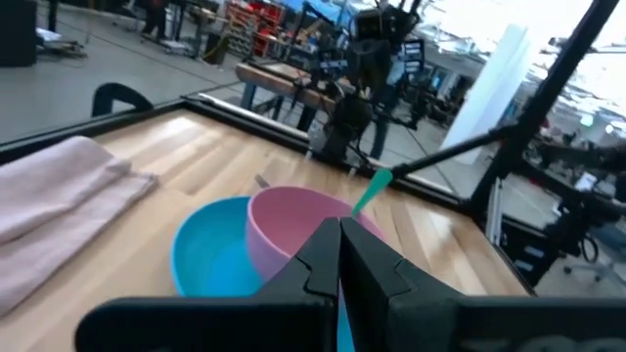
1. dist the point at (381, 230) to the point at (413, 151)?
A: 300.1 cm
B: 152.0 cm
A
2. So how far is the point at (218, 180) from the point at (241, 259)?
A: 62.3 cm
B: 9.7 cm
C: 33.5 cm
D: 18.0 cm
D
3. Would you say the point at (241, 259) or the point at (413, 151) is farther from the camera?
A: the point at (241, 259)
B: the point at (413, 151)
B
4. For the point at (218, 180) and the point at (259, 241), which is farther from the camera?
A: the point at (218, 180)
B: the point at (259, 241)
A
